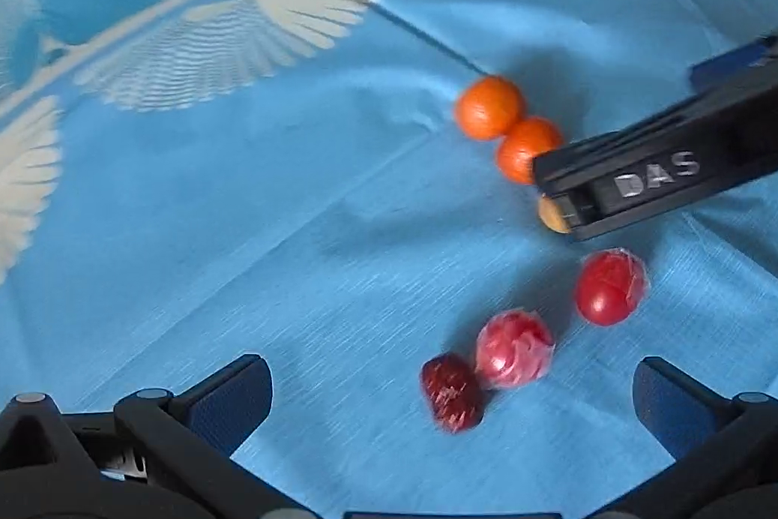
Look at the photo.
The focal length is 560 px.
depth from camera for the dark date at (450, 393)
8 inches
Compared to 2.1 inches, is the dark date at (450, 393) wider? (yes/no)
no
